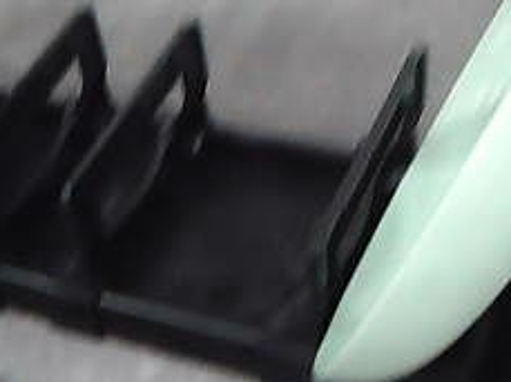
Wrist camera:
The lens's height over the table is 0.302 m.
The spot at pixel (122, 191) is 0.031 m above the table.
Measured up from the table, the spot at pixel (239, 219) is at 0.000 m.
